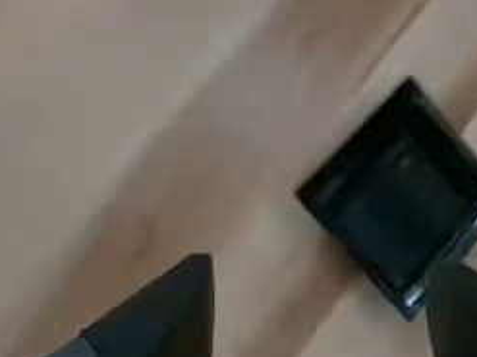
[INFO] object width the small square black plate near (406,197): 6.0 cm.
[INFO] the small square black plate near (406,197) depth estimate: 22.5 cm.
